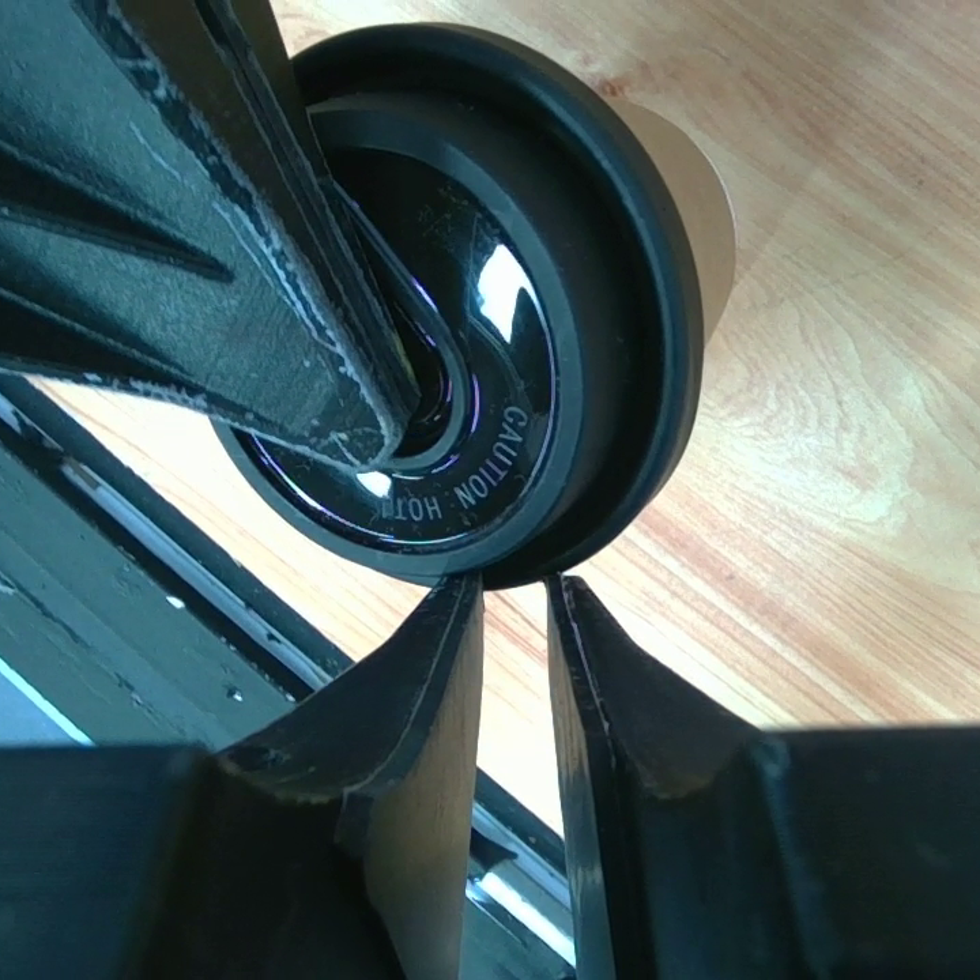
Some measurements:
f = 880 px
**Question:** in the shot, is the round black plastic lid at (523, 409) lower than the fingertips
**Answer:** no

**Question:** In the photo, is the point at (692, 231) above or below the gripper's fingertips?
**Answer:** above

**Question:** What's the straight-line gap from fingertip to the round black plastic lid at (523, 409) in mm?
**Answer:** 40 mm

